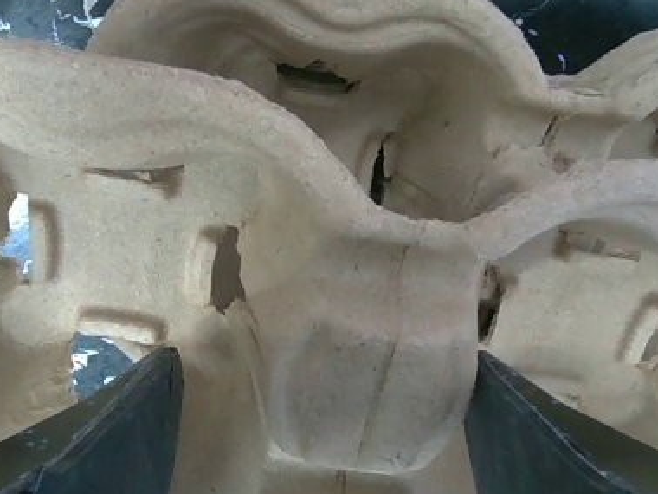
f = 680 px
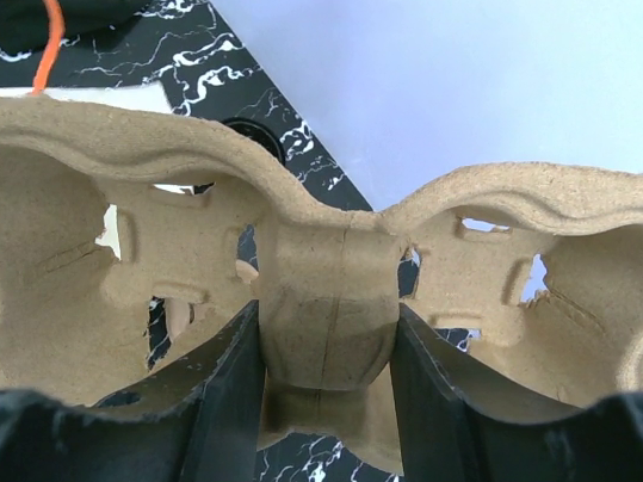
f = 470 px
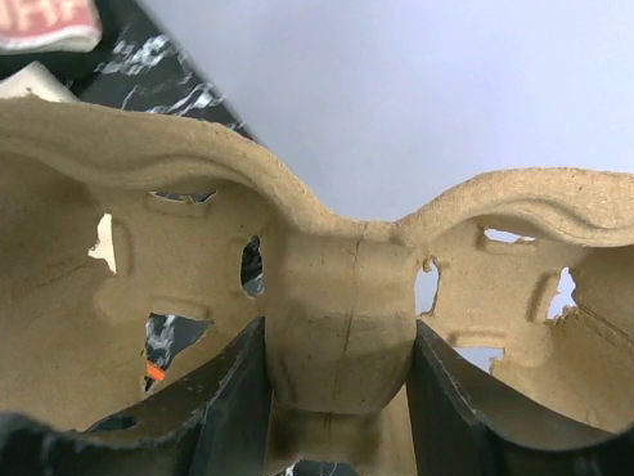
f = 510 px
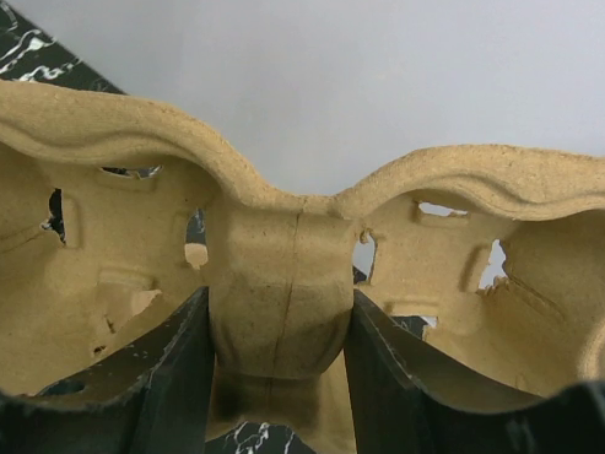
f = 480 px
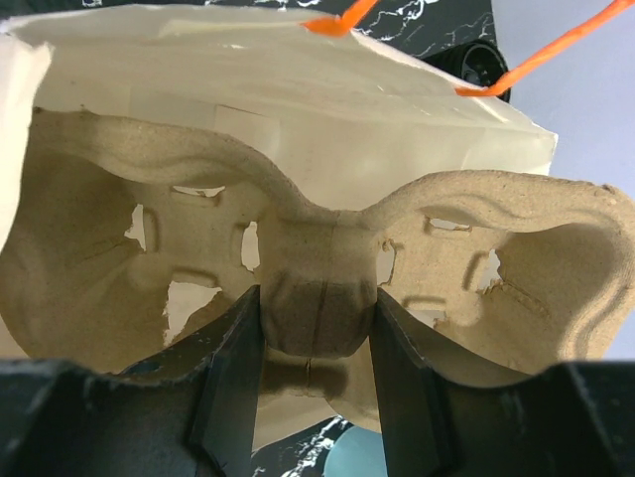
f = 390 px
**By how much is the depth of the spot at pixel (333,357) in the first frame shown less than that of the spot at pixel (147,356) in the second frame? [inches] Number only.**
1.8

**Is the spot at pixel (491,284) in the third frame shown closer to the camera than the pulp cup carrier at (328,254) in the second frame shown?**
nope

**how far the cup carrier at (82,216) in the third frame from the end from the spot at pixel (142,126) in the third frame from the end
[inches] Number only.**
2.3

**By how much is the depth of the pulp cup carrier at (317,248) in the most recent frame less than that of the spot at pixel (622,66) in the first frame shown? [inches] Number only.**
1.6

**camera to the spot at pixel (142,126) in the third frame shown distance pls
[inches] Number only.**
4.1

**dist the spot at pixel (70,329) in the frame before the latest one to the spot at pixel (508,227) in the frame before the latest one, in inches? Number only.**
5.8

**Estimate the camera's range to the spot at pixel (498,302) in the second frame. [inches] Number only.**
6.6

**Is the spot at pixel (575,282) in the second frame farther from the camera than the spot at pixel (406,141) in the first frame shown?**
nope

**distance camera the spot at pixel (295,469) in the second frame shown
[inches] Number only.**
22.5

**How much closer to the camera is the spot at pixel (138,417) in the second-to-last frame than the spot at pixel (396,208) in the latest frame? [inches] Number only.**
1.8

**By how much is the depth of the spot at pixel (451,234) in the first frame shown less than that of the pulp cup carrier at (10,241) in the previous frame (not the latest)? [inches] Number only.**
1.1

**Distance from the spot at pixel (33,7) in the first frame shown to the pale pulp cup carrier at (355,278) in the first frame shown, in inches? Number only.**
5.6

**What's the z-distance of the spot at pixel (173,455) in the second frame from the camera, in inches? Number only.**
2.3

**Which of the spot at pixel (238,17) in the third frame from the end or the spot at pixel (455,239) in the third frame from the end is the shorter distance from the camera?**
spot at pixel (455,239) in the third frame from the end

